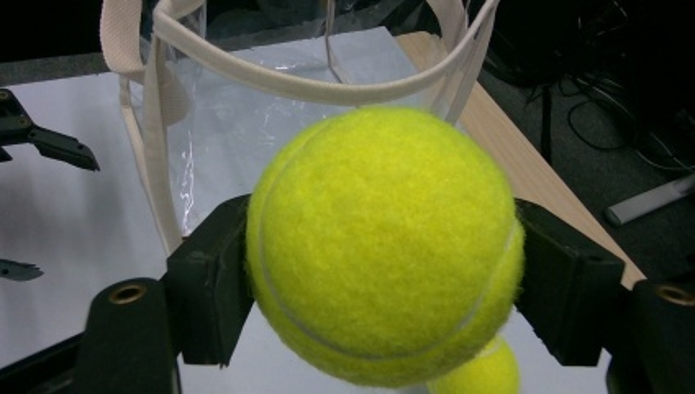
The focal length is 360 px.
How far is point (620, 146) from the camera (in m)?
1.439
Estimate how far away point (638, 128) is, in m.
1.476
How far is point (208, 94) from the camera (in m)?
0.399
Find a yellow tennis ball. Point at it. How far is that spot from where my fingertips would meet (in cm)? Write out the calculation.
Where the fingertips would meet: pixel (374, 217), depth ≈ 11.2 cm
Yellow tennis ball: pixel (384, 247), depth ≈ 6.5 cm
Forward = object depth - fingertip depth = 6.5 - 11.2 = -4.7 cm
Right of the fingertips ≈ -0.2 cm
Down from the fingertips ≈ 0.3 cm
Distance = √(forward² + right² + down²) = √((-4.7)² + (-0.2)² + 0.3²) = 4.7 cm
